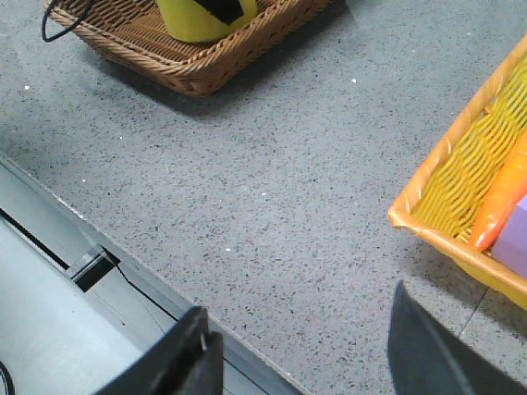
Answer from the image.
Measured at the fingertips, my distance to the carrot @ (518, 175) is 29 cm.
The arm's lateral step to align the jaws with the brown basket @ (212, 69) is 8 cm left.
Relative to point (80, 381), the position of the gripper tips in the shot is higher.
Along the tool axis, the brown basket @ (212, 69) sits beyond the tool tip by 35 cm.
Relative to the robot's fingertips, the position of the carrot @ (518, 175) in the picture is higher.
